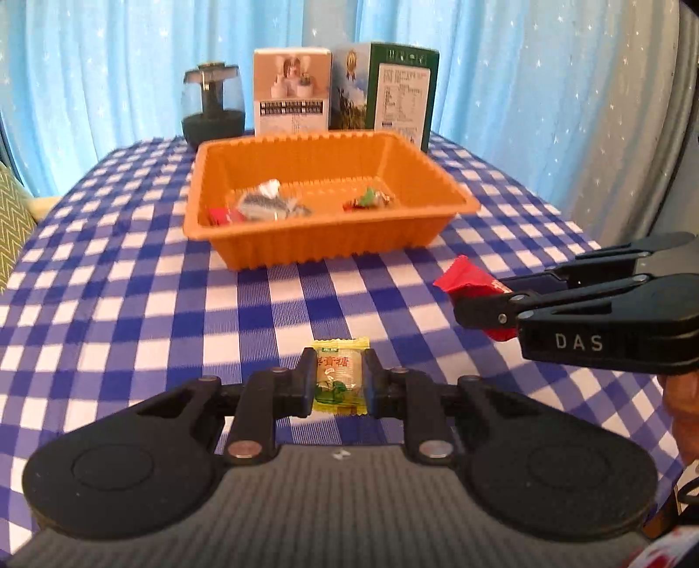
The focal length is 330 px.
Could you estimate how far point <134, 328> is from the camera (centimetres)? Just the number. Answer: 23.0
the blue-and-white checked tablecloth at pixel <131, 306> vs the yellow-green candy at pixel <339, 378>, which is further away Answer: blue-and-white checked tablecloth
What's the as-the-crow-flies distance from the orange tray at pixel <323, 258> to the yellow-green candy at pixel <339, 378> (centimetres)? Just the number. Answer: 18.3
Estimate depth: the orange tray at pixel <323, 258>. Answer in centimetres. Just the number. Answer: 31.6
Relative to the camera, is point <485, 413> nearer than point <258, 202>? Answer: yes
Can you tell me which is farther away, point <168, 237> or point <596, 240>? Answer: point <596, 240>
